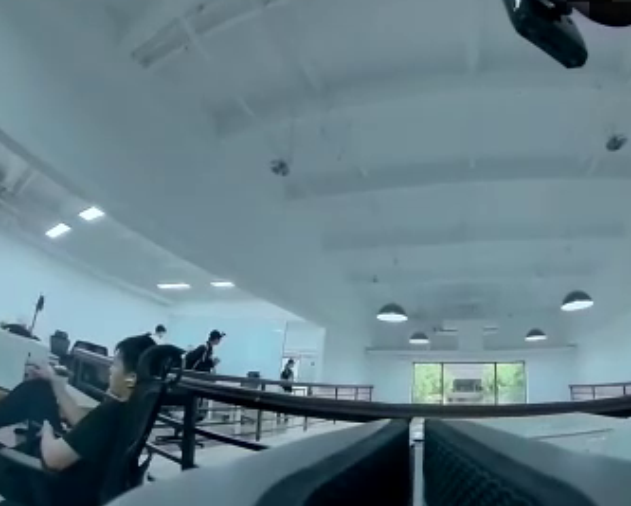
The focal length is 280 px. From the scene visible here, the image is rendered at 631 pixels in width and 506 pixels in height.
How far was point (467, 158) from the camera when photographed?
9.235ft

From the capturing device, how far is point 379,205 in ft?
12.466

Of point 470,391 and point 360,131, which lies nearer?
point 360,131

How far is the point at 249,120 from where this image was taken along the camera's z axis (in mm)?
3059

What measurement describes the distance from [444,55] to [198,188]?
2811 millimetres

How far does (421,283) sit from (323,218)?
2219 millimetres

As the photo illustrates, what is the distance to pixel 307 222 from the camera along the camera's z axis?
454.7 centimetres

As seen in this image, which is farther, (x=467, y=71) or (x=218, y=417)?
(x=218, y=417)

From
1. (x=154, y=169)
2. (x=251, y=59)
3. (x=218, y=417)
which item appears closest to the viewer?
(x=251, y=59)

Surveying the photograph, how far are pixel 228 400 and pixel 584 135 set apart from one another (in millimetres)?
3674

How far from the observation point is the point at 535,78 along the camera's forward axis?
1.764m

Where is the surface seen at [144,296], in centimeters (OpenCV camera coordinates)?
(-314.4, 73.5, 518.7)

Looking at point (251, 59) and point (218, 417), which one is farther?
point (218, 417)

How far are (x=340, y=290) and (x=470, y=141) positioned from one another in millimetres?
3708

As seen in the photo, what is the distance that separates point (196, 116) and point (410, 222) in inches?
117.93

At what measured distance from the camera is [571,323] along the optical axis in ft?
14.222

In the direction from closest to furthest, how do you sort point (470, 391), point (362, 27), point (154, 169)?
point (362, 27)
point (154, 169)
point (470, 391)

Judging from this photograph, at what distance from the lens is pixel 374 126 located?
280.2cm

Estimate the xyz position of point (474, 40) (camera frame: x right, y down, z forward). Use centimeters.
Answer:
(111.0, -172.5, 173.1)

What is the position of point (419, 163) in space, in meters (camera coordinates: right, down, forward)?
(1.159, -1.063, 3.097)

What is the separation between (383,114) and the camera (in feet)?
8.696

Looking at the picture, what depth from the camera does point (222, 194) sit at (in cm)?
355.8

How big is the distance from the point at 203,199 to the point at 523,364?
6431 millimetres
